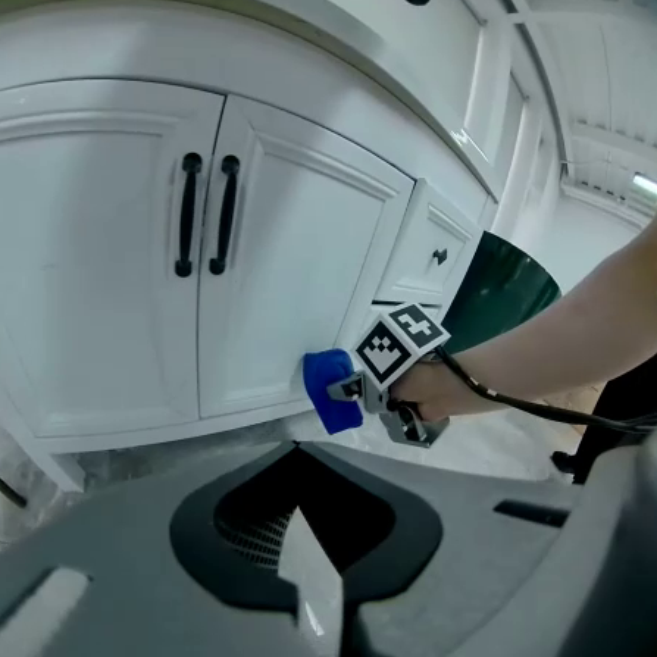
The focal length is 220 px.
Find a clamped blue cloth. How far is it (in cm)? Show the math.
Pixel: (328, 366)
Edges: (324, 351), (339, 431)
Apparent span = sqrt((339 - 324)**2 + (431 - 351)**2) = 81 px
Real span ~ 14.5 cm
Distance = focal length * real span / apparent span = 220 * 14.5 / 81 = 39.4 cm
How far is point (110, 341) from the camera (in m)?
0.219
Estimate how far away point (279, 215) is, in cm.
24.3
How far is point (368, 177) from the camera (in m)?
0.259
